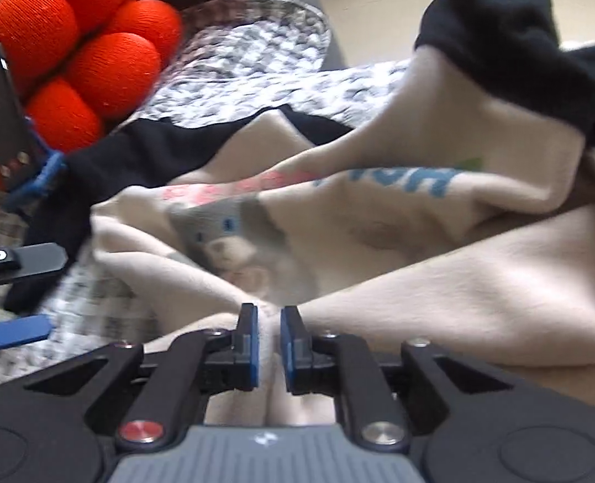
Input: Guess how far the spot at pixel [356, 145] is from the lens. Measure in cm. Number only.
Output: 20.2
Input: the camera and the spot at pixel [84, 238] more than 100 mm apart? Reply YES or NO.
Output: YES.
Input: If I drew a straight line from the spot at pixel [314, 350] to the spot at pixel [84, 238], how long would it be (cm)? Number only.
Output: 28.8
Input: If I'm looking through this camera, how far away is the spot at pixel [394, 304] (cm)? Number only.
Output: 15.7
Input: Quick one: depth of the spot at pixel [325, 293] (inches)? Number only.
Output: 8.1
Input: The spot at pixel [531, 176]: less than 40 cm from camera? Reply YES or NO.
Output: YES.
